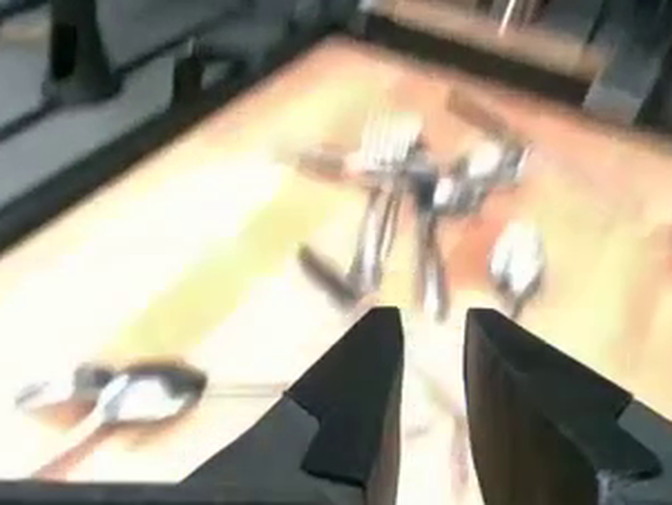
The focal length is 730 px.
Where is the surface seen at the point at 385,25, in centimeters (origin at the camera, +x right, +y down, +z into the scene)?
(5.6, -25.6, 80.1)

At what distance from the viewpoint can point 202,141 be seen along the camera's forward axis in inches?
23.35

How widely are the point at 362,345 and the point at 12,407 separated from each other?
337 mm

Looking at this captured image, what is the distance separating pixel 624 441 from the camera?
65mm

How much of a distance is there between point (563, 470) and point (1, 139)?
2.32m

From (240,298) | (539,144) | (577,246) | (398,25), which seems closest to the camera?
(240,298)

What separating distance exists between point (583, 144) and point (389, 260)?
0.872 feet

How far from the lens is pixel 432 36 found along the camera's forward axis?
79.3 cm

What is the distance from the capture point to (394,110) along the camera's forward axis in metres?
0.67

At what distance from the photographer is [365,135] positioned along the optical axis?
2.032 ft

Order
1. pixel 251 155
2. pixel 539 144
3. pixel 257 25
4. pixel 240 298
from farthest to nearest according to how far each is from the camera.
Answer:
pixel 257 25 > pixel 539 144 > pixel 251 155 > pixel 240 298

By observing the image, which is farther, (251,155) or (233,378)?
(251,155)

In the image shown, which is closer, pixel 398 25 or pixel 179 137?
pixel 179 137

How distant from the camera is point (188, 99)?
0.63 meters

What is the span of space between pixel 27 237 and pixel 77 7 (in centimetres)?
209.4

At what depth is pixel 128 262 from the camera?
0.47m

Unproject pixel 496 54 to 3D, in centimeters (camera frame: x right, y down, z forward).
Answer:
(17.4, -21.4, 76.9)

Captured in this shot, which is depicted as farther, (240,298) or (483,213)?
(483,213)

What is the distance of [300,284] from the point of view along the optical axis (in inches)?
18.41

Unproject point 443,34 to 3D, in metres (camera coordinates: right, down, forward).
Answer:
(0.121, -0.246, 0.803)

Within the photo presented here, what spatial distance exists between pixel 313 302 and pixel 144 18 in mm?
2796

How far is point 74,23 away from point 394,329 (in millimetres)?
2522

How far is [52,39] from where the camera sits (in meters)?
2.38
